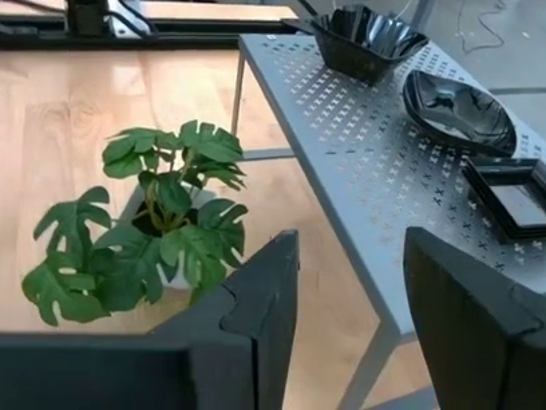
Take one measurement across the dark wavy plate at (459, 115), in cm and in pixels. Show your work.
Physical size ≈ 8.9 cm
Edges: (403, 98), (516, 131)
Apparent size = √((516 - 403)² + (131 - 98)²) = 118 px
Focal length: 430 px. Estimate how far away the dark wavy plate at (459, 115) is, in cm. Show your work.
Distance = focal length × physical size / apparent size = 430 × 8.9 / 118 = 32.4 cm
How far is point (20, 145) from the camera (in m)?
0.459
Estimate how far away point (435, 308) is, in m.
0.084
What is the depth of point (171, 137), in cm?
32.2
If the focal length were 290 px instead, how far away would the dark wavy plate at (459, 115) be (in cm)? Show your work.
Distance = focal length × physical size / apparent size = 290 × 8.9 / 118 = 21.9 cm
